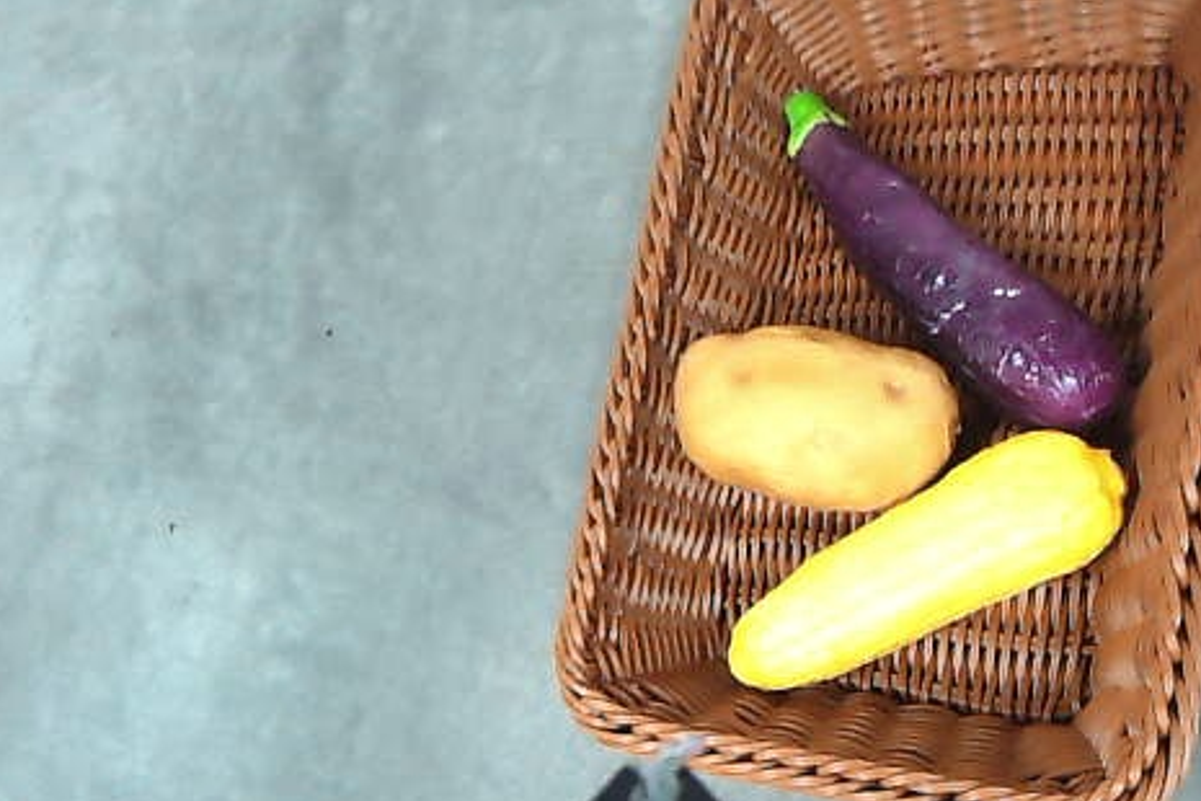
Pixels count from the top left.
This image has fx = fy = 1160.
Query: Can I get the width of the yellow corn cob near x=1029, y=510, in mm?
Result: approx. 38mm
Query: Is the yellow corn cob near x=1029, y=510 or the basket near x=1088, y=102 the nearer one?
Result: the yellow corn cob
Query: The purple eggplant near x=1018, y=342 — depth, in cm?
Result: approx. 34.8cm
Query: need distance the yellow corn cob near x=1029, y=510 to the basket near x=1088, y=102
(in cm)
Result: approx. 16.2cm
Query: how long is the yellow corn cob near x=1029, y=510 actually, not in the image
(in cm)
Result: approx. 12.8cm
